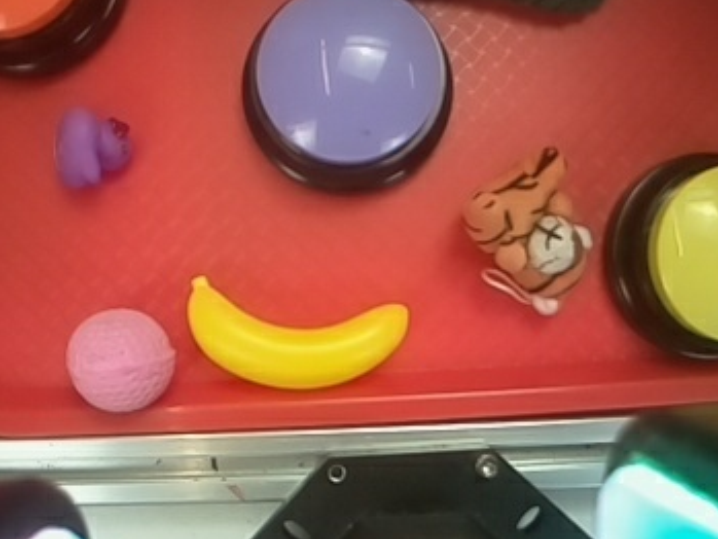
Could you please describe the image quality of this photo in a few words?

Slightly soft, with some glare

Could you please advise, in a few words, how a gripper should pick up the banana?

Grip gently across its middle

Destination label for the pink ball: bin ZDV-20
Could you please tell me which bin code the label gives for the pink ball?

ZDV-20

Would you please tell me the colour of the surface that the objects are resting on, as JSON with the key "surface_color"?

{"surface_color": "red"}

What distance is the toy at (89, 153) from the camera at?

10.5 inches

